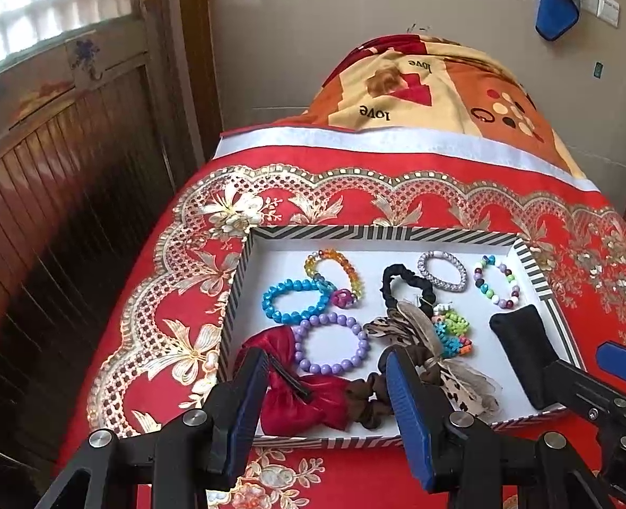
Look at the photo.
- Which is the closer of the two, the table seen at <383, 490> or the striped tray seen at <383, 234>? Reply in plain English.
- Between the table seen at <383, 490> and the striped tray seen at <383, 234>, the lens is nearest to the table.
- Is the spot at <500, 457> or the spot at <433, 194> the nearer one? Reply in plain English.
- Of the spot at <500, 457> and the spot at <433, 194>, the lower depth value goes to the spot at <500, 457>.
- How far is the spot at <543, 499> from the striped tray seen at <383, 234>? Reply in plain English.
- The distance separating the spot at <543, 499> and the striped tray seen at <383, 234> is roughly 33.2cm.
